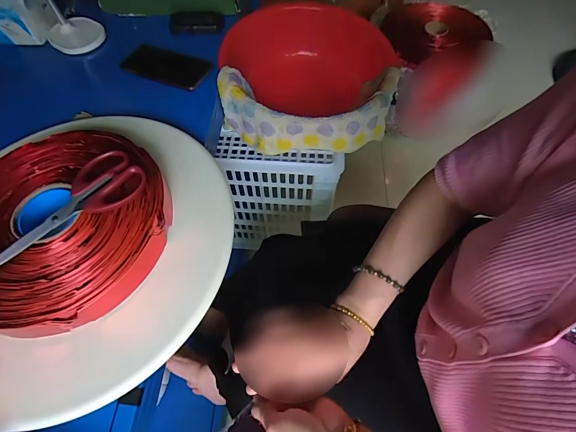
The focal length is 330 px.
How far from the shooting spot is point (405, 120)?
4.245 feet

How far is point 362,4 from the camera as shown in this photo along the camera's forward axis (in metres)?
1.182

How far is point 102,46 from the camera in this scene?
0.672 meters

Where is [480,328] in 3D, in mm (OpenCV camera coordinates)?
(142, 83, 257)

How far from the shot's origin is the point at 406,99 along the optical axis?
1201 mm

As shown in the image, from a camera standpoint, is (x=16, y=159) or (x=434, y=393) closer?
(x=434, y=393)

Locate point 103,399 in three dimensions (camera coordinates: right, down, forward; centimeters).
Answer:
(-18.5, 18.2, 33.2)

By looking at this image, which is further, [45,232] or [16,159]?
[16,159]

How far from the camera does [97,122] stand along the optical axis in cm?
51.0

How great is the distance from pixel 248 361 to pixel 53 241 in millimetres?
254

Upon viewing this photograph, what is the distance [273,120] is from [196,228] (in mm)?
229

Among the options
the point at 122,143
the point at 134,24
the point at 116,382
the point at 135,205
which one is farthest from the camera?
the point at 134,24

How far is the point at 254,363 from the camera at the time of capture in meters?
0.357

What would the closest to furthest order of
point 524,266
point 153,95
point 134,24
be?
point 524,266, point 153,95, point 134,24

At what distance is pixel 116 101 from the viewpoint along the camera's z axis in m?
0.685

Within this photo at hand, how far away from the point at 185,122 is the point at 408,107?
92.8cm

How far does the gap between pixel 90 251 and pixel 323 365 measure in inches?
11.08

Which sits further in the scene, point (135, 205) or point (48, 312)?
point (135, 205)

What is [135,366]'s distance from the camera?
1.144ft

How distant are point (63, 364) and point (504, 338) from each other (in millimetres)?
400

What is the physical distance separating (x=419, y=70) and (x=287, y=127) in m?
0.784

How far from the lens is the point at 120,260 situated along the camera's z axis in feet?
1.173

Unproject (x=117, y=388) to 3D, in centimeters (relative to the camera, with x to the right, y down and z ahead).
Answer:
(-17.3, 17.4, 33.7)
